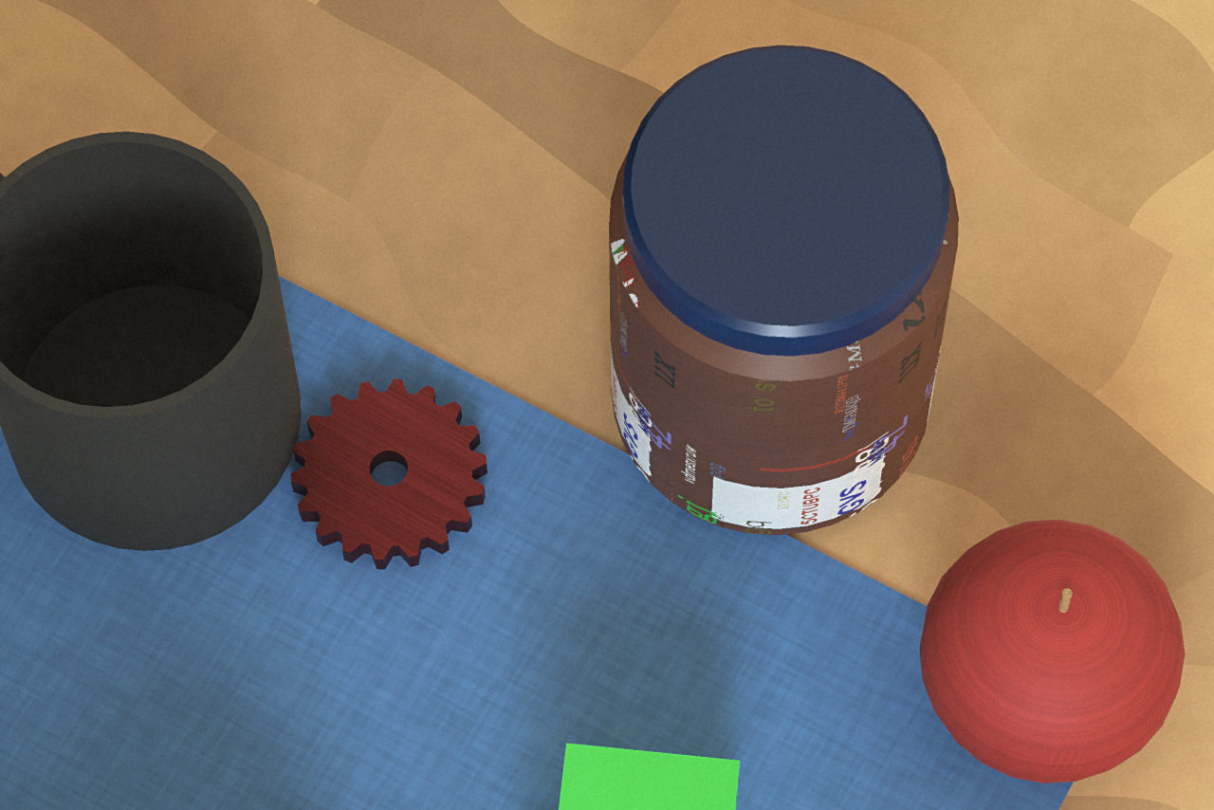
Operator: I'd like the distance from the camera to the gear at [403, 504]. I need it in millimeters. Answer in a sentence.
Robot: The depth is 1082 millimeters.
Operator: Do you think the jar at [779, 288] or pixel [64, 50] is closer to the camera? Tell me briefly.
Robot: the jar at [779, 288]
Operator: dist pixel [487, 8] to the jar at [779, 288]? I need it in millimeters. Tell me briefly.
Robot: Around 211 millimeters.
Operator: Please tell me the depth of pixel [626, 214] as seen from the camera. I need it in millimeters. Tell me briefly.
Robot: About 986 millimeters from the camera.
Operator: Need depth of pixel [1024, 169] from the camera. I need it in millimeters. Answer in a sentence.
Robot: Pixel [1024, 169] sits about 1131 millimeters away.
